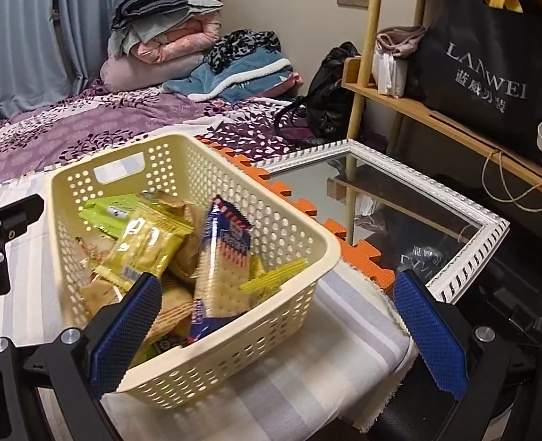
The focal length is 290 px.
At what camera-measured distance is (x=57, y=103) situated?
113.3 centimetres

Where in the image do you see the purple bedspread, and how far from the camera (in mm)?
(89, 130), 877 mm

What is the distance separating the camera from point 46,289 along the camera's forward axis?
266mm

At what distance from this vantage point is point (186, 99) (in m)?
1.105

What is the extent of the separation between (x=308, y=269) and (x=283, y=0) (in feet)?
4.370

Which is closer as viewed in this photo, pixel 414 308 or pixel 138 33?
pixel 414 308

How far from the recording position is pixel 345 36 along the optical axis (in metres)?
0.887

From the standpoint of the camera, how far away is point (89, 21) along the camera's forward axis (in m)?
1.079

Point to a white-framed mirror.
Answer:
(468, 253)

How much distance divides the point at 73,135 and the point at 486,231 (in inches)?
47.30

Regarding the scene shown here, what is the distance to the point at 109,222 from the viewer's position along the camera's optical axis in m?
0.251

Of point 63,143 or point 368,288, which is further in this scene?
point 63,143

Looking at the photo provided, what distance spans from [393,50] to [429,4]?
0.893 feet

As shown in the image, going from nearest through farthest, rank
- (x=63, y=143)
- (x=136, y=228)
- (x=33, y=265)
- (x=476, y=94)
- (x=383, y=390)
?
(x=136, y=228)
(x=383, y=390)
(x=33, y=265)
(x=476, y=94)
(x=63, y=143)

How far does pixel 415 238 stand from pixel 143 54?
135.2cm

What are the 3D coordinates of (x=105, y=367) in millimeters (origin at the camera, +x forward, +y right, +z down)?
(67, -48, 44)

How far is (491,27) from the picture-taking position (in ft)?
0.915

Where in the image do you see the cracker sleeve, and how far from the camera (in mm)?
(222,262), 216 mm

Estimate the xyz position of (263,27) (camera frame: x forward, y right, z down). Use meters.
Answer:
(1.222, -0.045, -0.957)

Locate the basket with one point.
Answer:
(279, 319)

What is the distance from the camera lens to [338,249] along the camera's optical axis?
200 millimetres
